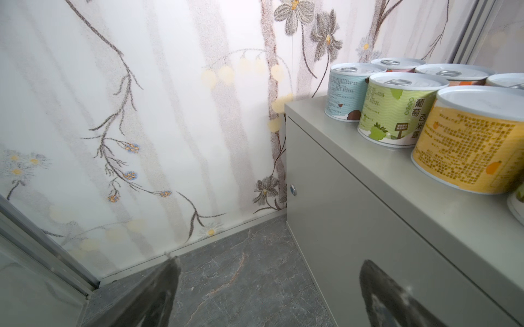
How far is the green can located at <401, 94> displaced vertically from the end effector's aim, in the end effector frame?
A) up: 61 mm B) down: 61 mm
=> A)
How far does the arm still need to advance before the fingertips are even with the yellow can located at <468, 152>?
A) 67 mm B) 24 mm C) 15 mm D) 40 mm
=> A)
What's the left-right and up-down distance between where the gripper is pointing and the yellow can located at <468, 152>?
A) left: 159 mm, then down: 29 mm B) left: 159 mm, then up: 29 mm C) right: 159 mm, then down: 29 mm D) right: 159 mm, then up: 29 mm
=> D)
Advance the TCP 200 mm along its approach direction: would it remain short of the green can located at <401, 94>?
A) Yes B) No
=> B)
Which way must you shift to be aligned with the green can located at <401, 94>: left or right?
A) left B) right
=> B)
